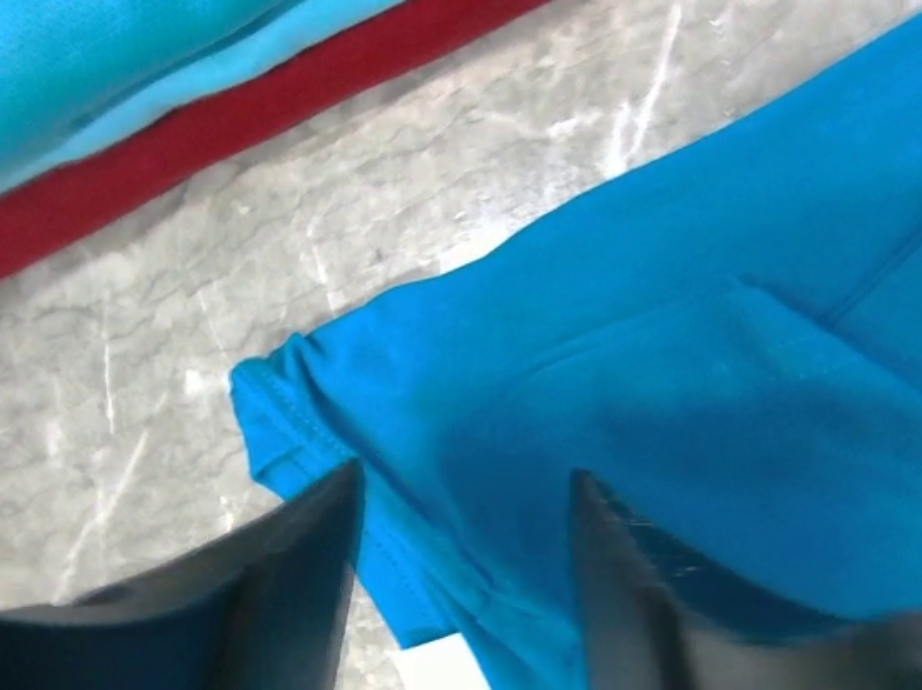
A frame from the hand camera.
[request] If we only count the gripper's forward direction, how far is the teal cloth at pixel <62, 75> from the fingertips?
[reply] About 4.6 centimetres
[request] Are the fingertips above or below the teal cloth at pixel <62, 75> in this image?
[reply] Below
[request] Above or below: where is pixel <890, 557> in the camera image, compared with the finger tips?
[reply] Below
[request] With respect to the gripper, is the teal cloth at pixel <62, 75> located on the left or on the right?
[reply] Left
